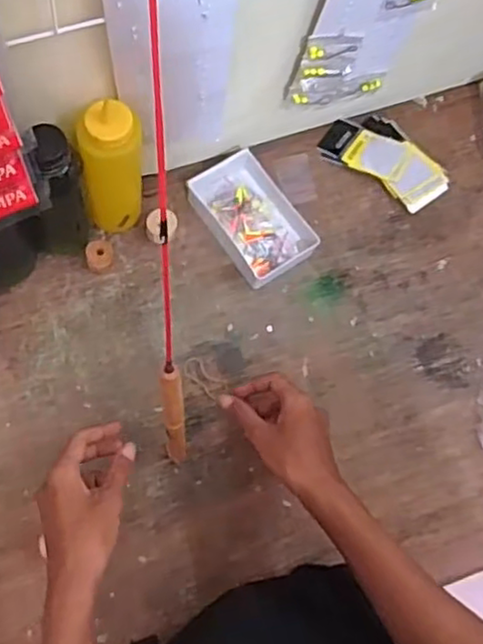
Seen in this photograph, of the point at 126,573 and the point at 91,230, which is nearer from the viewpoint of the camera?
the point at 126,573

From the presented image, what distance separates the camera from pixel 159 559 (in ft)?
2.17

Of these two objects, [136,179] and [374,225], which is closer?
[136,179]

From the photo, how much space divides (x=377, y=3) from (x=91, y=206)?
0.33m

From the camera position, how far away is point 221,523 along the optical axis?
2.225ft

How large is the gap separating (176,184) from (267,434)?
0.994 feet

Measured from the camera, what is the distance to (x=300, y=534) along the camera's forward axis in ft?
2.20

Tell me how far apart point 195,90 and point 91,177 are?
0.13m

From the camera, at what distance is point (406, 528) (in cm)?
71.2

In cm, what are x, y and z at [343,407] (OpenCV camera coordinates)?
(10.2, 8.5, 73.0)

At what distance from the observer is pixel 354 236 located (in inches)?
30.36

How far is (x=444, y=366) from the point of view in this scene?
749 mm

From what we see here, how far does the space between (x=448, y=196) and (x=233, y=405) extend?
0.36 meters

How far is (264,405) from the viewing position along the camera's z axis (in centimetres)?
70.5

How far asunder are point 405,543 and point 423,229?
0.33m

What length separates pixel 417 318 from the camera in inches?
29.91

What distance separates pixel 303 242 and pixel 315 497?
293 millimetres

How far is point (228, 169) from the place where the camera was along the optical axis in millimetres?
751

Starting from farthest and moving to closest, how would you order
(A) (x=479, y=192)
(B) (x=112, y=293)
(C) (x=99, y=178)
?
(A) (x=479, y=192) > (B) (x=112, y=293) > (C) (x=99, y=178)

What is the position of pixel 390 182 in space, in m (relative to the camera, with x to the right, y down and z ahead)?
(0.165, -0.159, 0.777)

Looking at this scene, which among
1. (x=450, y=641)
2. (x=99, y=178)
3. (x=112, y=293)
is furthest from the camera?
(x=112, y=293)

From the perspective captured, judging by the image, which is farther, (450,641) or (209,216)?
(209,216)

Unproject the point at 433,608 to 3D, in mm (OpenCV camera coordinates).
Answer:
(126, 192, 501)
